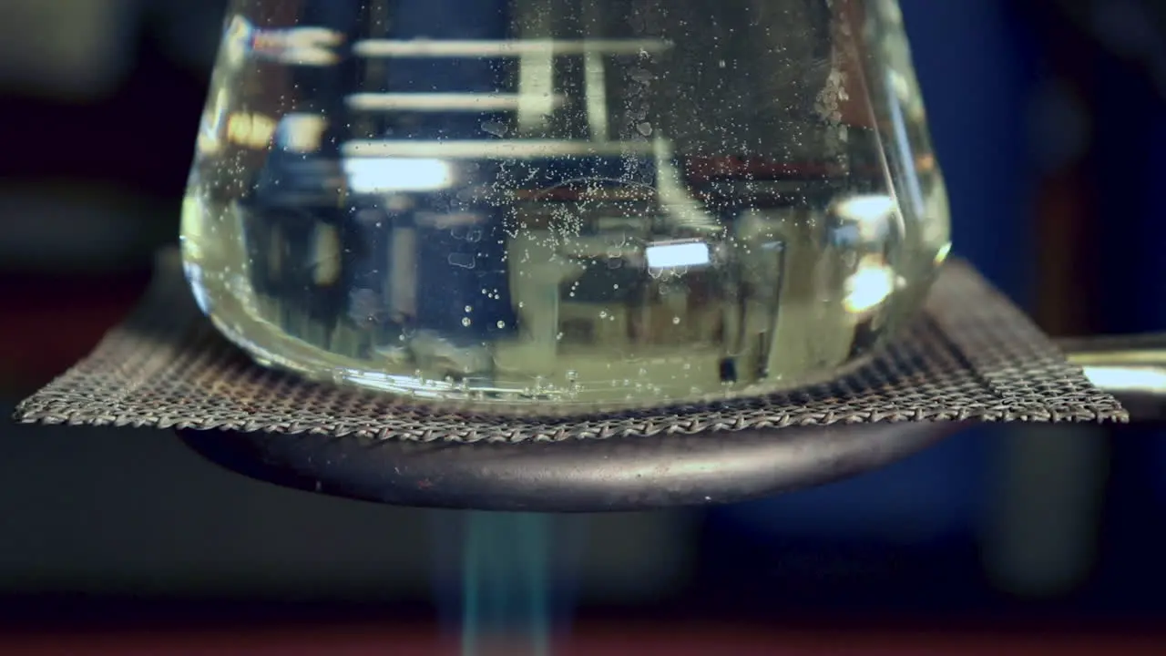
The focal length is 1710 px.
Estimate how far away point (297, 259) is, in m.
0.193
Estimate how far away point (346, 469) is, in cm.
18.0
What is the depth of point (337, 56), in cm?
19.3
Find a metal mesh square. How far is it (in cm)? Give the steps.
Position in the image: (245, 393)
Endpoints: (25, 401), (1102, 393)
Size in the image = sqrt((1102 - 25)^2 + (401 - 393)^2) = 1077 px
True size ≈ 12.2 cm
Depth = focal length * true size / size in the image = 1710 * 12.2 / 1077 = 19.4 cm
